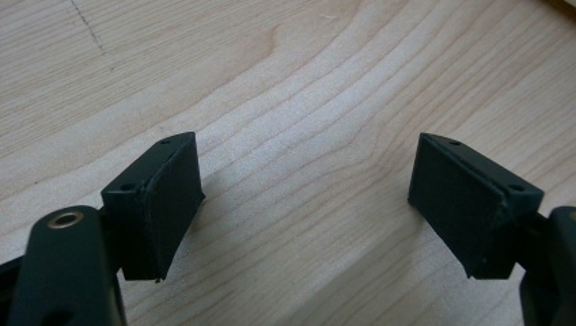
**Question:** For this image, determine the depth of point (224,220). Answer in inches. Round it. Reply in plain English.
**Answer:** Measured from the camera, point (224,220) is 4 inches away.

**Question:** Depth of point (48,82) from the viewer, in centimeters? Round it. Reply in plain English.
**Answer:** In this image, the depth of point (48,82) is roughly 13 centimeters.

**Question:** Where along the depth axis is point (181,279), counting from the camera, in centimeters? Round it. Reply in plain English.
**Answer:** Relative to the camera, point (181,279) sits at a depth of 10 centimeters.

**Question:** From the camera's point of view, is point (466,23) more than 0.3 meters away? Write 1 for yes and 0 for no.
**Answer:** 0

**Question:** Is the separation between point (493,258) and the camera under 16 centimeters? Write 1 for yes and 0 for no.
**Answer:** 1

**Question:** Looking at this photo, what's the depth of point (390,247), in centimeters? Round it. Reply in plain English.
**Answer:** Relative to the camera, point (390,247) sits at a depth of 10 centimeters.

